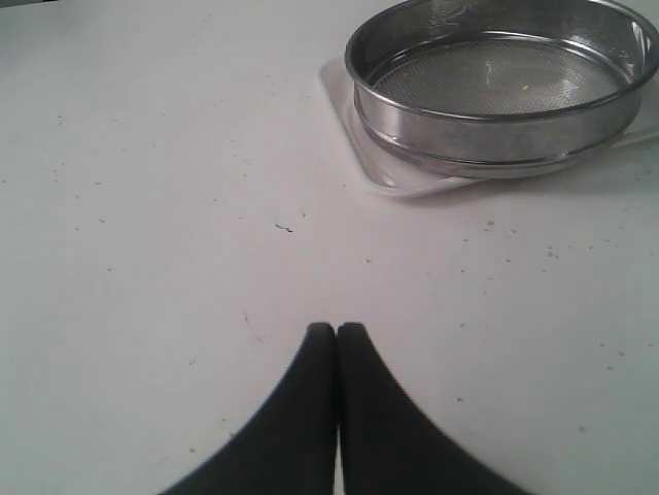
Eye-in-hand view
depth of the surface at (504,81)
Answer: 40.6 cm
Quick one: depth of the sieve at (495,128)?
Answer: 28.7 cm
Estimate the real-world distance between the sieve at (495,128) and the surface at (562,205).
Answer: 7.4 cm
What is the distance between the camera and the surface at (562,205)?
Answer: 31.9 cm
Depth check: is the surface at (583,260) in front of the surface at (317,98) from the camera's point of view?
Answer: yes
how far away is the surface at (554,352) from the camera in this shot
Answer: 24.6 cm
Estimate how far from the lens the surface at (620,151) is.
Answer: 35.0 cm
